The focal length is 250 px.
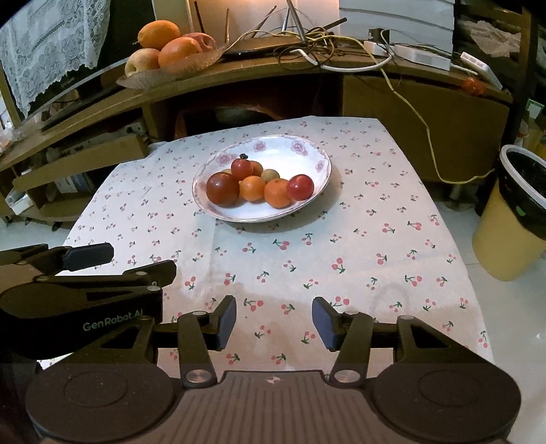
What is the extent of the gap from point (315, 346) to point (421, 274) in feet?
0.421

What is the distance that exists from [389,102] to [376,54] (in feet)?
0.542

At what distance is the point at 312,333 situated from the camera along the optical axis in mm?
208

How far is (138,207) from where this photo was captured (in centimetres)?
35.5

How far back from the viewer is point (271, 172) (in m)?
0.313

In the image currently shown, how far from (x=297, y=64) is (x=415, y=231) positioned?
1.125 feet

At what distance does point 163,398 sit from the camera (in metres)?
0.044

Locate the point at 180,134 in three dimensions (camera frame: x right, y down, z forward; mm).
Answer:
(-210, -239, 502)

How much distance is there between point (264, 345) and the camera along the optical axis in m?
0.207

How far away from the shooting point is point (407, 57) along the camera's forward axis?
0.420m

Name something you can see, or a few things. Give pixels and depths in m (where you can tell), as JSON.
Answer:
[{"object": "yellow bin", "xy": [512, 219]}, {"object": "large dark red tomato", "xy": [223, 189], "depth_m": 0.293}, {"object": "shallow basket", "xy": [164, 73], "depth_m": 0.353}, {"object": "white floral plate", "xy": [300, 161], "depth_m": 0.346}]

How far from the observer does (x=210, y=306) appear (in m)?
0.238

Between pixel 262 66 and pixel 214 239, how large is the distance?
0.320 meters

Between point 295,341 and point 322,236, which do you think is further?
point 322,236

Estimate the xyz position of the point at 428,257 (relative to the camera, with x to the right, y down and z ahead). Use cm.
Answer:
(16.3, 1.8, 23.2)

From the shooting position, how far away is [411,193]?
29.3 cm

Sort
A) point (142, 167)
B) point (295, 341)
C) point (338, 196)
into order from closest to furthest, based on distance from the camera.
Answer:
point (295, 341) → point (338, 196) → point (142, 167)

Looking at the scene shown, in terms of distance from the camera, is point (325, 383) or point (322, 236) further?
point (322, 236)
